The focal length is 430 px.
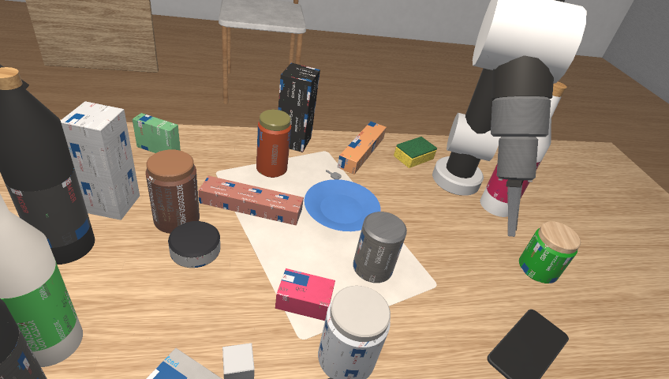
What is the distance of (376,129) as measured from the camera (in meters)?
1.099

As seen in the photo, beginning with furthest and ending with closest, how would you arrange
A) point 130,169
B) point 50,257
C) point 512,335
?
point 130,169 → point 512,335 → point 50,257

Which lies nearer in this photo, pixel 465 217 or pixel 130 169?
pixel 130 169

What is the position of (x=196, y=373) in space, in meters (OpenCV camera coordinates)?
(-0.178, 0.237, 0.559)

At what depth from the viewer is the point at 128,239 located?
0.760 metres

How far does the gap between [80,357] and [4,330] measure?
196 mm

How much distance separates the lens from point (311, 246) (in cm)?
80.9

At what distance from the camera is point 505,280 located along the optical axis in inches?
32.08

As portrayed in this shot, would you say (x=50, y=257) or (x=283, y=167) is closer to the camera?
(x=50, y=257)

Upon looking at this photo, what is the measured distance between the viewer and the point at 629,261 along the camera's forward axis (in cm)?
90.7

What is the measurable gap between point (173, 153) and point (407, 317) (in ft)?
1.587

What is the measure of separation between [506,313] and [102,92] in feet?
7.603

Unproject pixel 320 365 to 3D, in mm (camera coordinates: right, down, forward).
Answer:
(-20, 254, 625)

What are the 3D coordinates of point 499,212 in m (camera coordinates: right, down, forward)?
(0.364, 0.051, 0.954)

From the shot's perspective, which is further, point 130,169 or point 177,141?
point 177,141

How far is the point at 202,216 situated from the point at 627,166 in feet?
3.775

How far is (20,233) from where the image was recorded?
18.34 inches

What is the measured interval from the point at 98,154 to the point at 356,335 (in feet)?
1.640

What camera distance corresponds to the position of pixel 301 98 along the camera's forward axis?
952 millimetres

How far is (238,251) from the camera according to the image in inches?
30.52

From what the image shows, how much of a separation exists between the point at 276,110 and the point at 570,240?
2.017 feet

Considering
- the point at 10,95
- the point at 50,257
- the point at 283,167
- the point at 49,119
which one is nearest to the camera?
the point at 50,257

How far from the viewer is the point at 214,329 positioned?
0.652m
